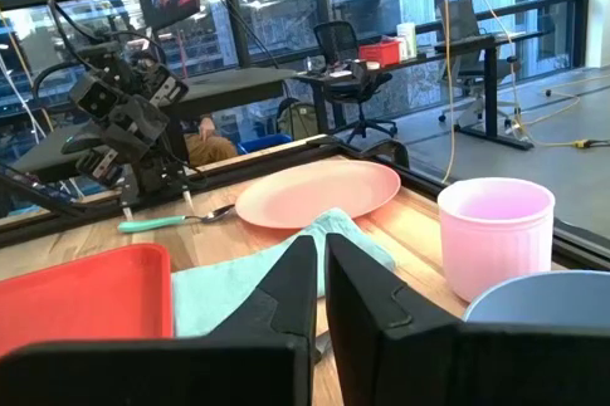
Operator: What's the distance from my viewpoint to the blue round bowl at pixel 560,298? Reply in plain English.
Robot: Roughly 26.2 cm from the viewpoint.
Operator: With respect to the gripper, is the blue round bowl at pixel 560,298 located on the left or on the right? Reply in plain English.
Robot: I'd say right.
